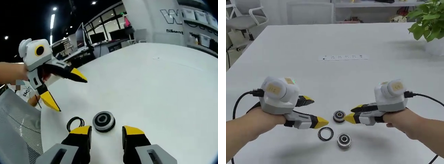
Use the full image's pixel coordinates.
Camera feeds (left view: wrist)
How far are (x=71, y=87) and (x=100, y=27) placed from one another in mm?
4177

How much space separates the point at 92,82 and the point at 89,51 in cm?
49.7

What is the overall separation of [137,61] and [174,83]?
0.23 m

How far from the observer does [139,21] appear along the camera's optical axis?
66.00 inches

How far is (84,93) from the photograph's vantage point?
0.27m

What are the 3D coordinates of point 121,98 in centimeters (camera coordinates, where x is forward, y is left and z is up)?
(20.7, -3.3, -4.2)

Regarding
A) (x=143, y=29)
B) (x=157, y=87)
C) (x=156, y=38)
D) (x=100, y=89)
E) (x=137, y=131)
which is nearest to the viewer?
(x=137, y=131)

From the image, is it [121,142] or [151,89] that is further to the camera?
[151,89]

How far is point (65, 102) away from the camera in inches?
10.04

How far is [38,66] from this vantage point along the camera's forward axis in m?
0.15

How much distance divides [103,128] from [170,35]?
117.6 centimetres

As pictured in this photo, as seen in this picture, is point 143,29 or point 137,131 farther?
point 143,29

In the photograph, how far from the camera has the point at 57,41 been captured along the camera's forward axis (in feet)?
12.23

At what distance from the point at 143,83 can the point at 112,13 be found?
148.63 inches

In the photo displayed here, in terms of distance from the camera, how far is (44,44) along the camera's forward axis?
0.458ft

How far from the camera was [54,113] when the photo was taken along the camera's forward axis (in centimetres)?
21.5

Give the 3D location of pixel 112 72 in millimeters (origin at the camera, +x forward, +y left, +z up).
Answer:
(350, -14, 39)

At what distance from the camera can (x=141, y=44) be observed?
32.29 inches

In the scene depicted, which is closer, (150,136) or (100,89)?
(150,136)

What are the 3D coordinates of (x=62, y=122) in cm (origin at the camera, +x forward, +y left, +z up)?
(18.0, 12.6, -10.7)

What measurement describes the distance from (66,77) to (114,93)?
0.14 metres

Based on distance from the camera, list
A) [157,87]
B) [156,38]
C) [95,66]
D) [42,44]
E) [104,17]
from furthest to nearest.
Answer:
[104,17] > [156,38] > [95,66] > [157,87] > [42,44]

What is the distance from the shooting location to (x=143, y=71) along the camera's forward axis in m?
0.29
